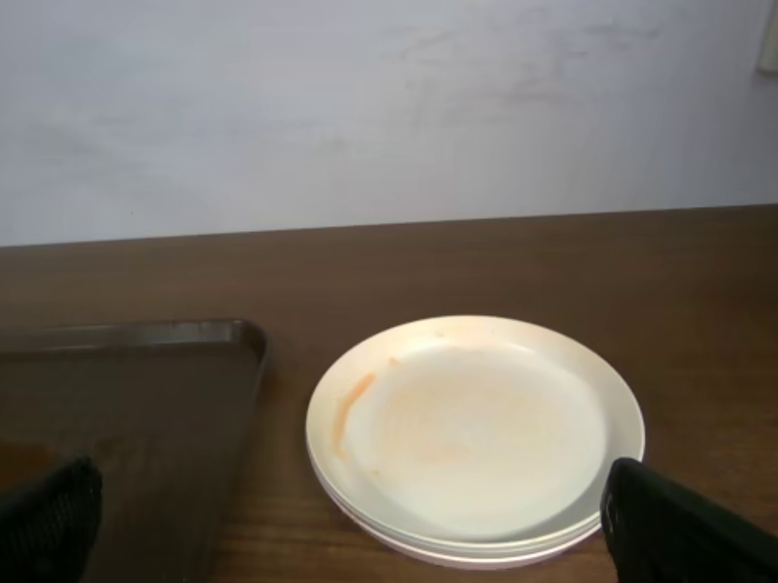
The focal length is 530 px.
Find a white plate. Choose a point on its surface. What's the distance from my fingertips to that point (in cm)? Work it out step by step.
Where the fingertips would meet: pixel (347, 482), depth ≈ 9.5 cm
White plate: pixel (474, 418), depth ≈ 32.7 cm
Ahead = object depth - fingertip depth = 32.7 - 9.5 = 23.2 cm
Right of the fingertips ≈ 7.8 cm
Down from the fingertips ≈ 4.6 cm
Total distance = √(ahead² + right² + down²) = √(23.2² + 7.8² + 4.6²) = 24.9 cm
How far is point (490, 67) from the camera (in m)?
0.53
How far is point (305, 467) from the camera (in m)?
0.31
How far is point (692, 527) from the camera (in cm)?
7.1
